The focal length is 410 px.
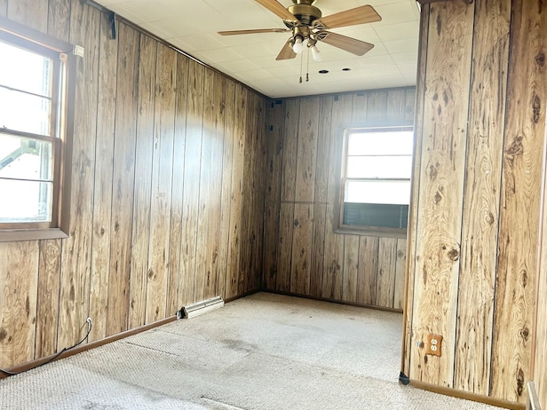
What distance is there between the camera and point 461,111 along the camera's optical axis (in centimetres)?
273

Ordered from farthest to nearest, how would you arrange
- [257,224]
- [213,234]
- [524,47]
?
[257,224] > [213,234] > [524,47]

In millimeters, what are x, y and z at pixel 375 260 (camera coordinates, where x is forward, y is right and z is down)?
(5024, 1251, 683)

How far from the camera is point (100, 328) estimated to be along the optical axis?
3302 mm

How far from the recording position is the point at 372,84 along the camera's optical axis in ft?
16.0

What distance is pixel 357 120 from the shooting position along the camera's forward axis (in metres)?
5.18

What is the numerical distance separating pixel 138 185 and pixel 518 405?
10.7 feet

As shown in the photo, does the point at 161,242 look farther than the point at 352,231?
No

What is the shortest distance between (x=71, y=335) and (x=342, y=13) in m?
2.94

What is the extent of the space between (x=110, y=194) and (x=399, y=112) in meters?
3.45

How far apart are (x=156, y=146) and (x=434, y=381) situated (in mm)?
2982

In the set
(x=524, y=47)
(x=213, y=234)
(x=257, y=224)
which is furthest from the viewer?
(x=257, y=224)

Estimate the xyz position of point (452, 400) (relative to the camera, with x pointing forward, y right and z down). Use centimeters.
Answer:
(263, 115, 126)

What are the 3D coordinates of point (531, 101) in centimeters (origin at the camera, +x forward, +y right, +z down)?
(255, 161, -65)

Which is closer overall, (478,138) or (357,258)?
(478,138)

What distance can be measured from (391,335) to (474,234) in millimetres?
1688

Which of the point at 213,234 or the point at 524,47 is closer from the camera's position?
the point at 524,47

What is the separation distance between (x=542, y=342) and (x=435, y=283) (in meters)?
1.65

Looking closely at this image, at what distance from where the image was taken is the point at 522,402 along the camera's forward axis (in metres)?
2.55

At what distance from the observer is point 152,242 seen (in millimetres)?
3811

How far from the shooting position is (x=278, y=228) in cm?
567

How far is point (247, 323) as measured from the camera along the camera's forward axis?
4.13 metres

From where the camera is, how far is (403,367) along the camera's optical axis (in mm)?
2843
